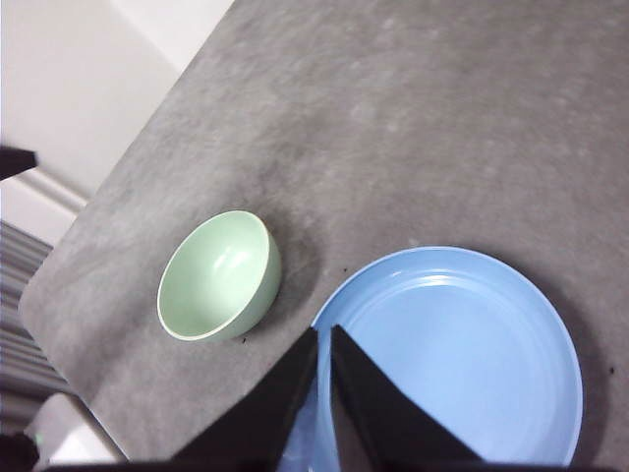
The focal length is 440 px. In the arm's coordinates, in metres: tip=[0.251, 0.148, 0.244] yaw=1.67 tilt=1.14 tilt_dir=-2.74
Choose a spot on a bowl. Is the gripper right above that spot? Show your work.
Bowl: at (218, 274)
Going straight down, the gripper lands: below the picture
Error right in the picture ~ -0.252 m
Error up in the picture ~ 0.217 m
Picture right, in the arm's axes = (cos(yaw), sin(yaw)) = (cos(1.67), sin(1.67)) = (-0.099, 0.995)
Picture up, in the arm's axes = (-sin(yaw), cos(yaw)) = (-0.995, -0.099)
Move = error right * picture right + error up * picture up = -0.252 * (-0.099, 0.995) + 0.217 * (-0.995, -0.099) = (-0.191, -0.272) m
Target = tip + move = (0.251, 0.148) + (-0.191, -0.272) = (0.060, -0.124) m
Distance to move = sqrt((-0.191)**2 + (-0.272)**2) = 0.332 m
Lined up (within 0.02 m)? 0.332 >= 0.02, so no
